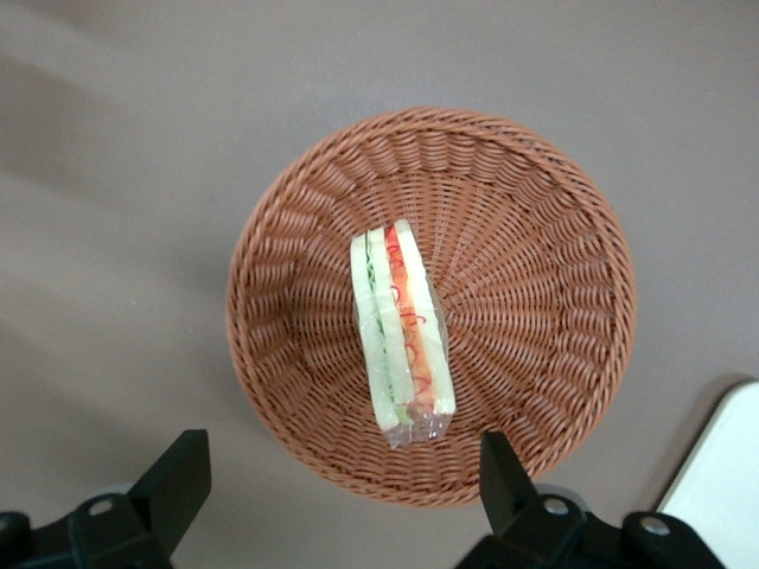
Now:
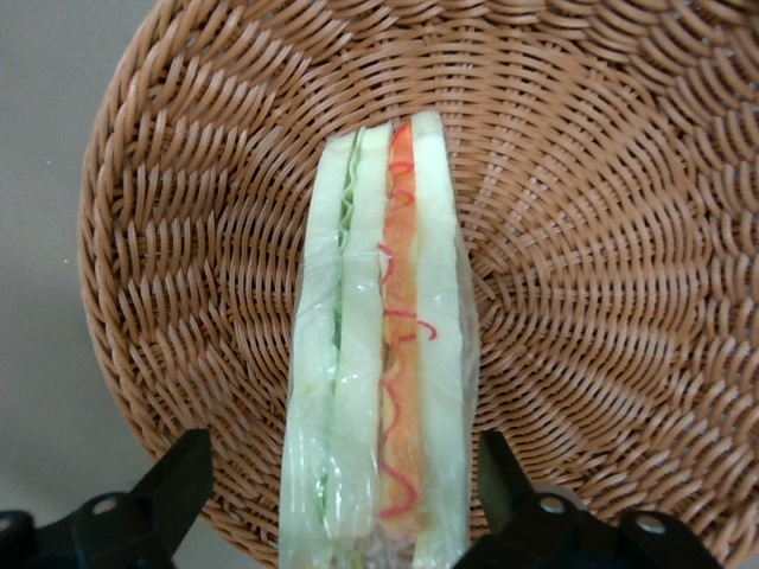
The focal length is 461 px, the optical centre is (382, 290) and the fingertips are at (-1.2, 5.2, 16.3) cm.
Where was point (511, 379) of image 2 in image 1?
[469, 353]
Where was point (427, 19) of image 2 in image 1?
[392, 173]
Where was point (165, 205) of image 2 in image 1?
[267, 285]
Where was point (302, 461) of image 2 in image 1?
[380, 380]
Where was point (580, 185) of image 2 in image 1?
[482, 243]
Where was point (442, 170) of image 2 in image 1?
[414, 247]
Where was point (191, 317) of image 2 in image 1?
[281, 348]
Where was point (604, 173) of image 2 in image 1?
[493, 235]
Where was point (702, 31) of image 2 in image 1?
[520, 169]
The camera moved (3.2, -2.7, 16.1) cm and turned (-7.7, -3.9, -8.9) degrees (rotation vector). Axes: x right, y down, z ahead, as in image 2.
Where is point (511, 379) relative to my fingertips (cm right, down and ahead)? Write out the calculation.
Match in image 1: (469, 353)
Lens distortion: small
Without the rotation = (469, 353) rotated by (7.7, 3.9, 8.9) degrees = (495, 306)
Shift in y = 306 - 379 = -73 px
Pixels from centre = 306 - 290 = 16 px
Depth = (focal length * move down - pixels from centre * move ahead) / shift = (461 * (-2.7) - 16 * 16.1) / (-73) = (-1244.7 - 257.6) / (-73) = -1502.3 / (-73) = 20.6 cm
Right of the camera = (x - centre x) * depth / focal length = (511 - 382) * 20.6 / 461 = 5.8 cm
Down from the camera = (y - centre y) * depth / focal length = (379 - 290) * 20.6 / 461 = 4.0 cm
From the fingertips = (right, down, depth) - fingertips = (5.8, 4.0, 20.6) - (-1.2, 5.2, 16.3) = (7.0, -1.2, 4.3) cm
Would the fingertips close on that exact spot? no
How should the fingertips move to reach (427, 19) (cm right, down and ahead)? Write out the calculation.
Match in image 1: (392, 173)
Lens distortion: small
Without the rotation = (392, 173) rotated by (7.7, 3.9, 8.9) degrees = (448, 109)
Shift in y = 109 - 19 = 90 px
Pixels from centre = 109 - 290 = -181 px
Depth = (focal length * move down - pixels from centre * move ahead) / shift = (461 * (-2.7) - (-181) * 16.1) / 90 = (-1244.7 - (-2914.1)) / 90 = 1669.4 / 90 = 18.5 cm
Right of the camera = (x - centre x) * depth / focal length = (427 - 382) * 18.5 / 461 = 1.8 cm
Down from the camera = (y - centre y) * depth / focal length = (19 - 290) * 18.5 / 461 = -10.9 cm
From the fingertips = (right, down, depth) - fingertips = (1.8, -10.9, 18.5) - (-1.2, 5.2, 16.3) = (3.0, -16.1, 2.2) cm
Would the fingertips close on that exact spot? no
